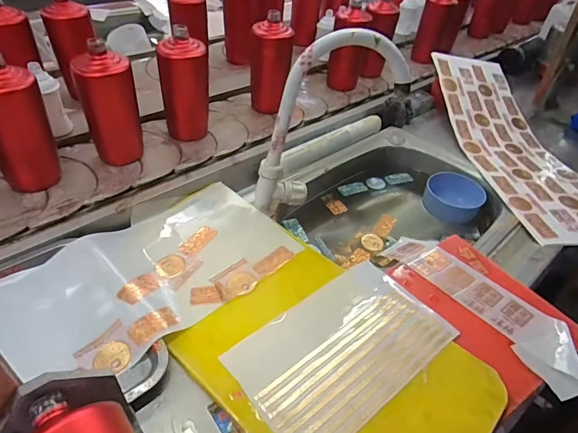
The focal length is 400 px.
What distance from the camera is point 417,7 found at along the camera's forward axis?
1262mm

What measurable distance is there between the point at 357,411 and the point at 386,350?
0.08m

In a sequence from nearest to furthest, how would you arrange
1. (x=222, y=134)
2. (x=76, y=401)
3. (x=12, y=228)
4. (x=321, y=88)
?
(x=76, y=401) → (x=12, y=228) → (x=222, y=134) → (x=321, y=88)

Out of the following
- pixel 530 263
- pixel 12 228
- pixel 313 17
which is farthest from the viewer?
pixel 313 17

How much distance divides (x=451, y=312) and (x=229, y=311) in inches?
11.38

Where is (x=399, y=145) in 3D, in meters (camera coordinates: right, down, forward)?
(0.242, -0.156, 0.865)

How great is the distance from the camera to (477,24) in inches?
54.65

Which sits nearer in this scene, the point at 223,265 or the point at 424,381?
the point at 424,381

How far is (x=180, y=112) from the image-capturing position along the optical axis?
0.73 m

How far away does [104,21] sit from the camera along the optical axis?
1.29 meters

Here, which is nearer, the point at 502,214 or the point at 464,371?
the point at 464,371

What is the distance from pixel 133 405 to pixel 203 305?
13.8cm

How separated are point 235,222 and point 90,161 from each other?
0.29 meters

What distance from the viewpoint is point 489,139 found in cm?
89.6

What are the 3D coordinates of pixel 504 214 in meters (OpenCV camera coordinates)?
(0.384, -0.003, 0.706)

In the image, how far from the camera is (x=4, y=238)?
53.9cm

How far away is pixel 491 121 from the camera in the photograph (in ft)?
3.07

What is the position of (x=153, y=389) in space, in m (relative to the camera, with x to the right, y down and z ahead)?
(-0.146, 0.186, 0.425)

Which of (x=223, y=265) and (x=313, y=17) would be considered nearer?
(x=223, y=265)

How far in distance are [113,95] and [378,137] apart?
556 millimetres

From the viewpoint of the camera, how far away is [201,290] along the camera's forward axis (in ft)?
1.72

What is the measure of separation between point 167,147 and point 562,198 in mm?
744

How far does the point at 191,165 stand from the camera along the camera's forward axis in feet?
2.30
